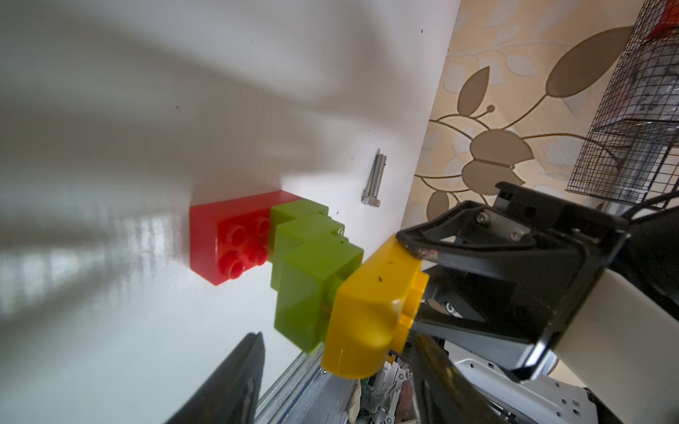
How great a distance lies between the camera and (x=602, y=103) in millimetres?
482

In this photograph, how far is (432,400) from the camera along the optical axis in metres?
0.078

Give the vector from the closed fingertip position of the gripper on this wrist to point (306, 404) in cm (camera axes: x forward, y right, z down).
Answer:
(22.8, -4.5, 19.6)

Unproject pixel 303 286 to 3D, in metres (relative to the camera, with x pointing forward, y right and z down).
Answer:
(0.084, -0.012, 0.025)

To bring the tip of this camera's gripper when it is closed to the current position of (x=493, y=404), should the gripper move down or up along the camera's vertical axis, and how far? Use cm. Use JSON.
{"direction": "down", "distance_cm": 22.1}

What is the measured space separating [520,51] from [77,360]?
78.3cm

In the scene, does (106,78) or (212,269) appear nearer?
(106,78)

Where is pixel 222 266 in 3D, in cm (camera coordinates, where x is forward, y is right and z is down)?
(10.8, -5.3, 2.4)

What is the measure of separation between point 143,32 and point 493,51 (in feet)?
2.335

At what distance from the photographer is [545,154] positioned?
538 millimetres

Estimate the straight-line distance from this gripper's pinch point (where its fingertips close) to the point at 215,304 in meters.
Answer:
0.082

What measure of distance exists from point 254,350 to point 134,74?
3.80 inches

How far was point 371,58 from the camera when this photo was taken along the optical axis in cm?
21.8

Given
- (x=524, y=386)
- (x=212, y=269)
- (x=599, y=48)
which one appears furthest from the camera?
(x=599, y=48)

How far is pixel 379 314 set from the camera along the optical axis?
7.4cm

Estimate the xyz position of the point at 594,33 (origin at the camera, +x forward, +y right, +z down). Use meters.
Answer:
(0.478, 0.517, -0.338)

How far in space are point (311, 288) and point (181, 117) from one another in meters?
0.080

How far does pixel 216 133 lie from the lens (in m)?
0.107

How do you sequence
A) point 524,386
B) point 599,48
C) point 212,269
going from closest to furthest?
point 212,269 → point 524,386 → point 599,48

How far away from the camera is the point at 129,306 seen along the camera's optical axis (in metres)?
0.096

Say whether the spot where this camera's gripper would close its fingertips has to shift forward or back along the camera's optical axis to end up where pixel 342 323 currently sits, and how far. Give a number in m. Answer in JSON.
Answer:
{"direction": "back", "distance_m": 0.022}

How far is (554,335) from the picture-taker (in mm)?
136

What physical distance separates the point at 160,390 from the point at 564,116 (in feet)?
2.485

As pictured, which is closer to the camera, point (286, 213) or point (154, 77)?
point (154, 77)

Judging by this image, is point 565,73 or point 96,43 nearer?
point 96,43

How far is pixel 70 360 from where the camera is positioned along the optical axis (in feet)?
0.275
